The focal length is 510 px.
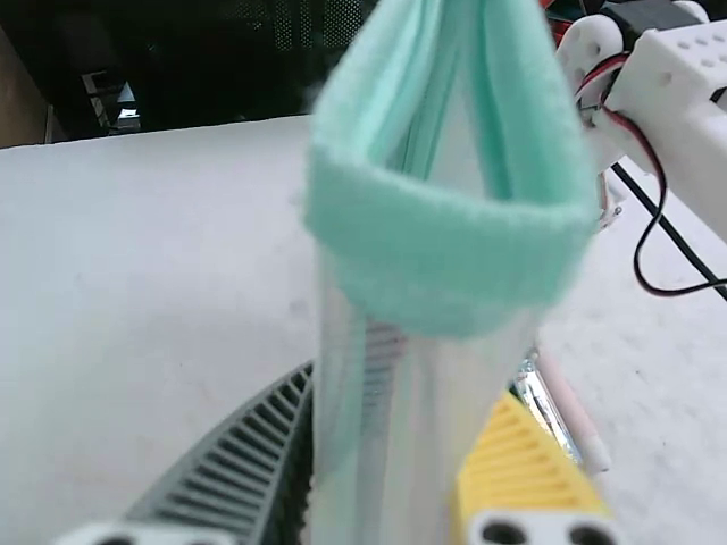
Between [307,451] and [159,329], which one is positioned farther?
[159,329]

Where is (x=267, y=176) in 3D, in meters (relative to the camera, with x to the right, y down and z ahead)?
(-0.075, -0.075, 0.397)

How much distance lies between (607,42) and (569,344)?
0.173 meters

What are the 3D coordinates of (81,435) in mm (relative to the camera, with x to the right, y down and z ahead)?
(-136, 78, 247)

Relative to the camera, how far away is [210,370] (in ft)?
0.902

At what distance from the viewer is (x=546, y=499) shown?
83 mm

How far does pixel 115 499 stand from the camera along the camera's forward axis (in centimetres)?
22.7

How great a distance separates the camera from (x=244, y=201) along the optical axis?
14.78 inches

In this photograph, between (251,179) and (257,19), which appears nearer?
(251,179)

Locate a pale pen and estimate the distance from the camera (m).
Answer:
(565, 414), 0.262 m

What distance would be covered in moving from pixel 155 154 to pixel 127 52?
0.222m

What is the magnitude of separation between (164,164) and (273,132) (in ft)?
0.311

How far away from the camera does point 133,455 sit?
0.241 m

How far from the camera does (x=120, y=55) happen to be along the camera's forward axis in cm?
55.9

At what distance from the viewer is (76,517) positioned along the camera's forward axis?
0.221m

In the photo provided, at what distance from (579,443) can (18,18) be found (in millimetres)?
1406

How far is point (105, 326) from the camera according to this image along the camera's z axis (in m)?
0.293

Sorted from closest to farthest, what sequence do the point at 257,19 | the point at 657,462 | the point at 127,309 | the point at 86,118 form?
the point at 657,462 → the point at 127,309 → the point at 257,19 → the point at 86,118
